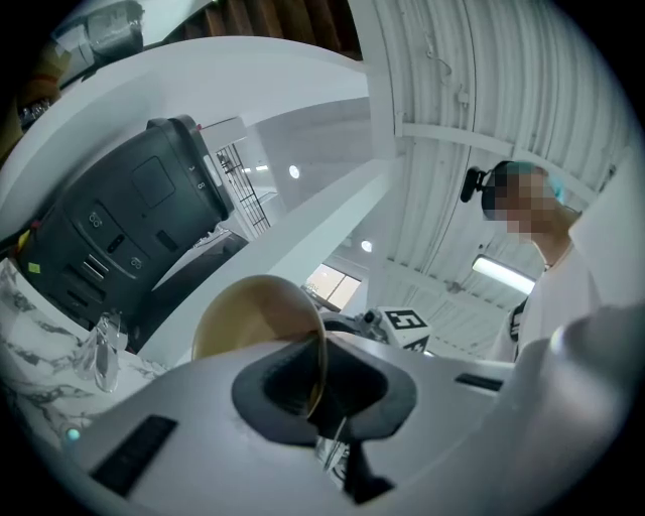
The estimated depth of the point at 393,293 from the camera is 2776 mm.
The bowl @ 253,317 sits 134 mm from the camera.
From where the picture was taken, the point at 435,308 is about 2242 mm away.
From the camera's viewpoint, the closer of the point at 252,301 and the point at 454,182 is the point at 252,301.
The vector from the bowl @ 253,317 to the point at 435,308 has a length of 3076 mm.
